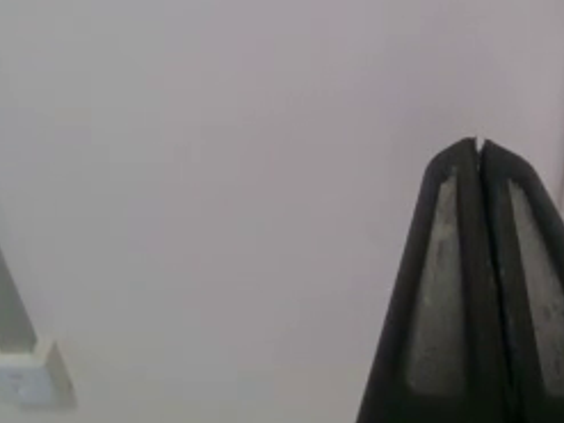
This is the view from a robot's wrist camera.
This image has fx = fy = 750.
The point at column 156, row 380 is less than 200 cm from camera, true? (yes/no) Yes.
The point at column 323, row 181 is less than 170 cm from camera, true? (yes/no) Yes.
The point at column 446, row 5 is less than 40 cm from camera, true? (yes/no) No.
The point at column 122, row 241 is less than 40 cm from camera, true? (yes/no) No.
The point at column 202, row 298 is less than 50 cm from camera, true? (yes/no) No.
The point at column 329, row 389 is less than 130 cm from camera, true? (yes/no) Yes.
